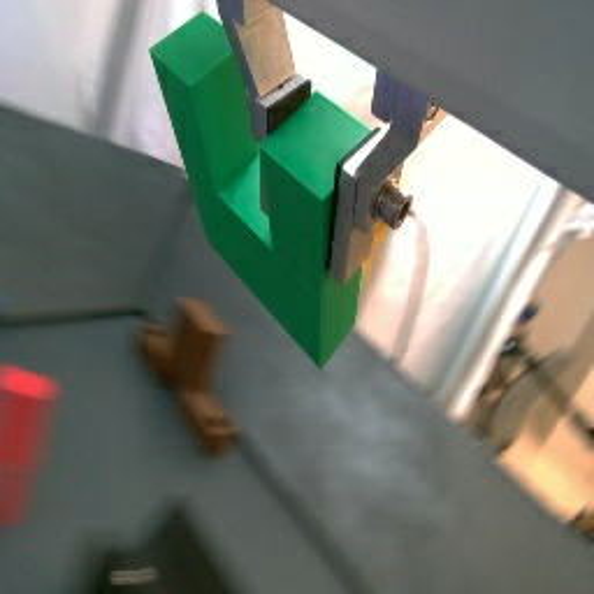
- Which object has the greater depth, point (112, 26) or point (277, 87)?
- Point (112, 26)
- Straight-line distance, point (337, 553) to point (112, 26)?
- 104.6 cm
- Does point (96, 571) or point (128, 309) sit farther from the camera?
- Point (128, 309)
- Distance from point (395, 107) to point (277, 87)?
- 4.9 cm
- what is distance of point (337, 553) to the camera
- 42.4 cm
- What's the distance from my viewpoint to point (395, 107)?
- 9.7 cm
